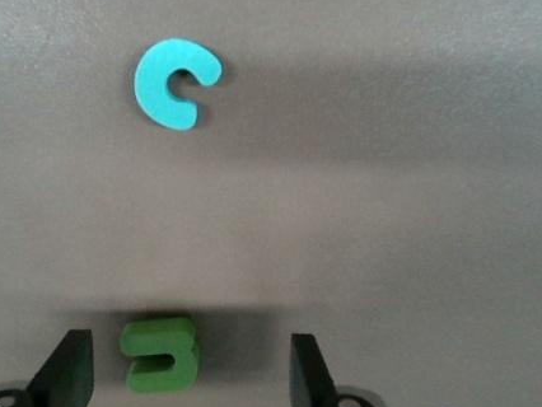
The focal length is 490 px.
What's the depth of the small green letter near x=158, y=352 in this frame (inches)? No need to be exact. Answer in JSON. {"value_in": 6}
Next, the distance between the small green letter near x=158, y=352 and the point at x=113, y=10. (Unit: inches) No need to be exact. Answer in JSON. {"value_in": 4}
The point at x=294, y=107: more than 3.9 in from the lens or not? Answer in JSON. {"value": true}
